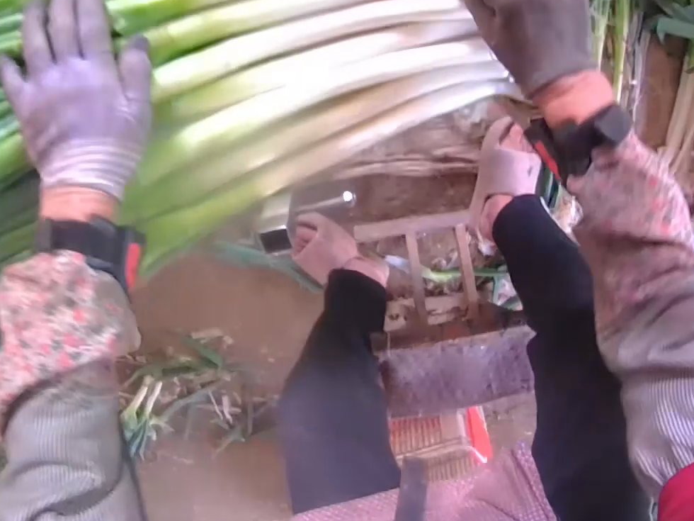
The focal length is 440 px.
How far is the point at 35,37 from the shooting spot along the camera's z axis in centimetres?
22.3

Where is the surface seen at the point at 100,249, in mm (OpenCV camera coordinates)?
(-153, -3, 241)

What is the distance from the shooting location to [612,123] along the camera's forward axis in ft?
0.80

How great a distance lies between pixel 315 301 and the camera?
0.98m

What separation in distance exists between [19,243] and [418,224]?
2.155 feet

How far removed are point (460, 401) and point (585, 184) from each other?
0.61 metres

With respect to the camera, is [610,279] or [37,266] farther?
[610,279]

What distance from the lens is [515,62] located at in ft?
0.90

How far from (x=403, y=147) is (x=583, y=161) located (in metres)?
0.50

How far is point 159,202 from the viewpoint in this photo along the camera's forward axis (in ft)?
1.09

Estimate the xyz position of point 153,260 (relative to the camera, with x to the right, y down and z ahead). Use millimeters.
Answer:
(-173, 3, 366)

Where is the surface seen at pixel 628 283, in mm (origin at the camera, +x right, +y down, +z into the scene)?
(195, 21, 255)

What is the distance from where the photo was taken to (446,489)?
0.49m

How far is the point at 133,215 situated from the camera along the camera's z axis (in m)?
0.33

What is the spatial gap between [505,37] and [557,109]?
6.2 centimetres

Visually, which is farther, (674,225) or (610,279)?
(610,279)

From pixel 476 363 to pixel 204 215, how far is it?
55.7 centimetres

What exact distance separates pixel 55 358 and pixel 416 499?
1.390ft

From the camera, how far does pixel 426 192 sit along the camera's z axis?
0.81 meters

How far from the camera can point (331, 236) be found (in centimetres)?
83.1
